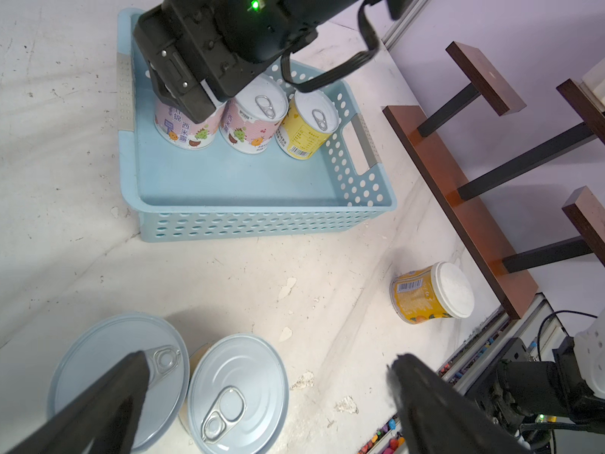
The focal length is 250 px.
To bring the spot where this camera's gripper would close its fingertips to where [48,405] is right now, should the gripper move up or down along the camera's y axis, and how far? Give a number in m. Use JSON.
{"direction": "down", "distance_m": 0.041}

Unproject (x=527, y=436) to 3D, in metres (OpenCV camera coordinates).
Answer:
(0.328, 0.289, 0.422)

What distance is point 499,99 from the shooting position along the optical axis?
47.0cm

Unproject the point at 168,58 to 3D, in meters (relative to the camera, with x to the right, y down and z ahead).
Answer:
(-0.093, -0.109, 0.165)

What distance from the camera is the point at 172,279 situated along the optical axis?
23.4cm

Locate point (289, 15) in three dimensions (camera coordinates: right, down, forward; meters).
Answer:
(-0.008, -0.114, 0.145)

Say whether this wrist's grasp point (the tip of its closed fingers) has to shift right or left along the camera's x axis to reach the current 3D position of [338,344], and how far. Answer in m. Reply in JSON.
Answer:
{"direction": "right", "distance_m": 0.052}

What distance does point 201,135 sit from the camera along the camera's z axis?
28.1 centimetres

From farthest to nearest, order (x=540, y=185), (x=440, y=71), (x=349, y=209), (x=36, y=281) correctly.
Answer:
(x=440, y=71) → (x=540, y=185) → (x=349, y=209) → (x=36, y=281)

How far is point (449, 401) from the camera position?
7.7 centimetres

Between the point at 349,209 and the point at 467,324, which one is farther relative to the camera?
the point at 467,324

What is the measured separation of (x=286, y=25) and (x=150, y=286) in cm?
22.2

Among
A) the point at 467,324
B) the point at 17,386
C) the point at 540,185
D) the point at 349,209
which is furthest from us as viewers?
the point at 540,185

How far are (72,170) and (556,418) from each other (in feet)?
2.286

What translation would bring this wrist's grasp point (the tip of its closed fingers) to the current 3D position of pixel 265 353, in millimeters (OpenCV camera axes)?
(-19, 43, 103)

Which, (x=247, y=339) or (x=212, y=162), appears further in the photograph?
(x=212, y=162)

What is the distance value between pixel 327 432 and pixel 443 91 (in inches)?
30.46

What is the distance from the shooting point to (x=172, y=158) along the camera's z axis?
0.913ft

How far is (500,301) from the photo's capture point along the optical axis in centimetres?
54.2

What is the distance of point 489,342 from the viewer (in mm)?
473

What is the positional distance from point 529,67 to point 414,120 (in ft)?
0.744

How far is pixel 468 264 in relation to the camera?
538 mm

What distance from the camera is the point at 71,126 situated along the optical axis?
0.233m

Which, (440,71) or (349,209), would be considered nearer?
(349,209)

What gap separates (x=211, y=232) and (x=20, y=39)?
28.6 centimetres

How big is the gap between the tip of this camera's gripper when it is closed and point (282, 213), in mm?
156

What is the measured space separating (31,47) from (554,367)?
0.742 m
